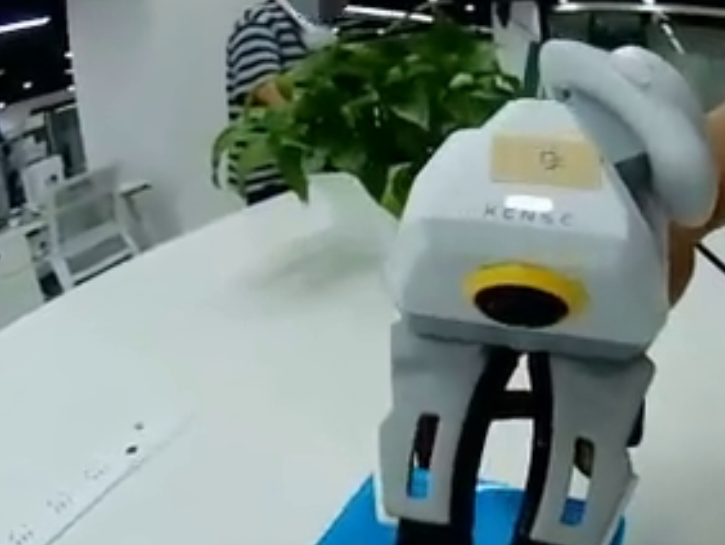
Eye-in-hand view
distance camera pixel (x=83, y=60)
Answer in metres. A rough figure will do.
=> 3.12m
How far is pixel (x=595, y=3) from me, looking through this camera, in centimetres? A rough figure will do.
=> 499cm
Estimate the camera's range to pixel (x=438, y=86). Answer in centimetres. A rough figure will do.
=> 63cm
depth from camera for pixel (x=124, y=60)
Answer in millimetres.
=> 2919mm
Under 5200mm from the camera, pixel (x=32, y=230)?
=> Yes
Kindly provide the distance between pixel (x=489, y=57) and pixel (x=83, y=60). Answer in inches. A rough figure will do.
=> 134in
